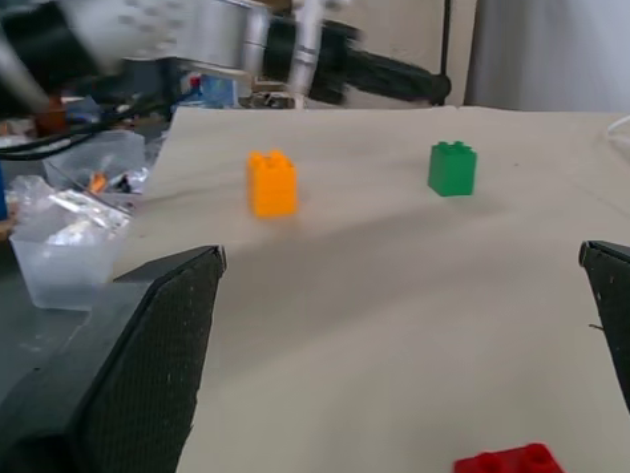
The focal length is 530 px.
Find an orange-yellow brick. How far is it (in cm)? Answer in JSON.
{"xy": [273, 178], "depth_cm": 39.4}
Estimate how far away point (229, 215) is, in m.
0.411
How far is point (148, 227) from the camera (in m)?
0.383
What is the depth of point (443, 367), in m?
0.257
